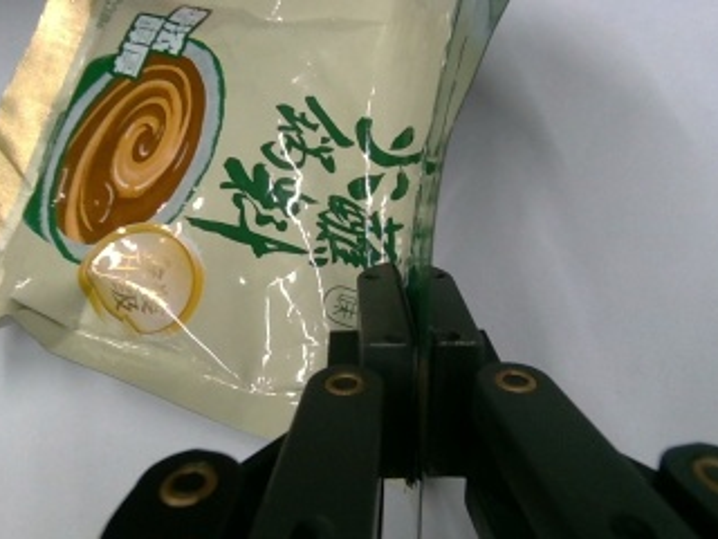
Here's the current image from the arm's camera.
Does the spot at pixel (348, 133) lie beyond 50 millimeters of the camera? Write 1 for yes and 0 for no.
1
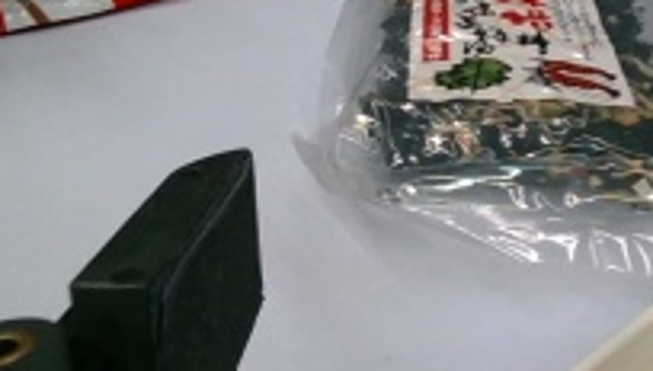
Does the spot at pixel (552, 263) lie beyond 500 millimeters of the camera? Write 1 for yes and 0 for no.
0
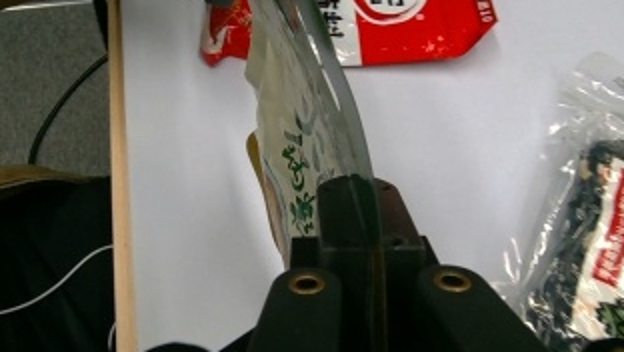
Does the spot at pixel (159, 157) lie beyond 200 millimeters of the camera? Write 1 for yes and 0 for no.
1
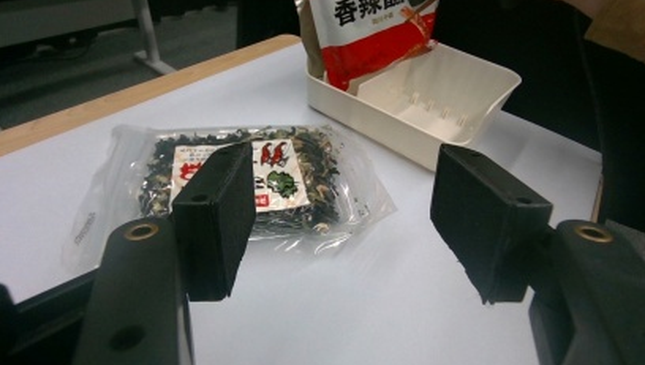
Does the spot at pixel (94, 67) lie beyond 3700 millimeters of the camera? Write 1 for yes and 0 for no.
0
